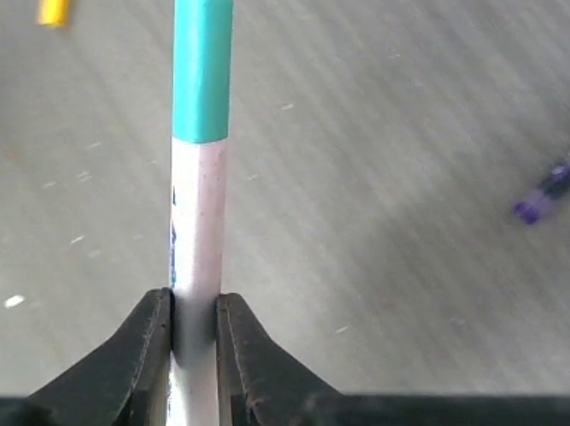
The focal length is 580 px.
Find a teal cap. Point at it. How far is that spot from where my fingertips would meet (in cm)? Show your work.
Where the fingertips would meet: at (193, 304), depth ≈ 14.9 cm
Teal cap: at (202, 14), depth ≈ 11.4 cm
Forward = object depth - fingertip depth = 11.4 - 14.9 = -3.5 cm
Right of the fingertips ≈ 0.2 cm
Down from the fingertips ≈ -6.1 cm
Total distance = √(forward² + right² + down²) = √((-3.5)² + 0.2² + (-6.1)²) = 7.0 cm
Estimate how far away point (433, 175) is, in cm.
24.0
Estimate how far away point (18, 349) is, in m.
0.334
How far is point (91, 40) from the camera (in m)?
0.302
